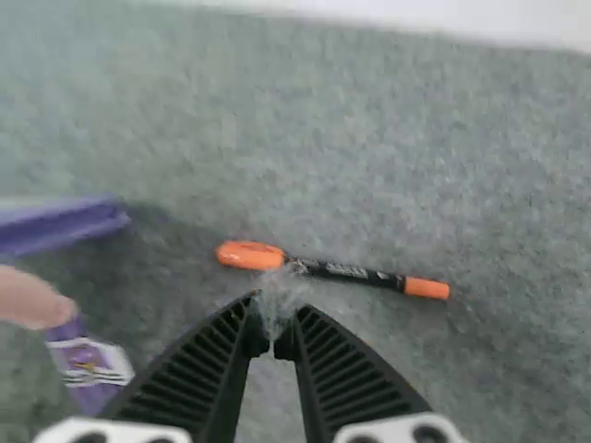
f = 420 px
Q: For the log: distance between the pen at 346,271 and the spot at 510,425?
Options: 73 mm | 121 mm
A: 121 mm
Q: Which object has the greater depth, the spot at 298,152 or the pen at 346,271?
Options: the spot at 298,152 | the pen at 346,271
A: the spot at 298,152
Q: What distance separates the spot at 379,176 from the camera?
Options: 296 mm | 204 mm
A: 296 mm
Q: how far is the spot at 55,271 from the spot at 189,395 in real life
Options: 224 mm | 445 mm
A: 224 mm
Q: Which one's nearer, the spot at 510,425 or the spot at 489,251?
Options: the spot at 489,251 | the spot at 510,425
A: the spot at 510,425
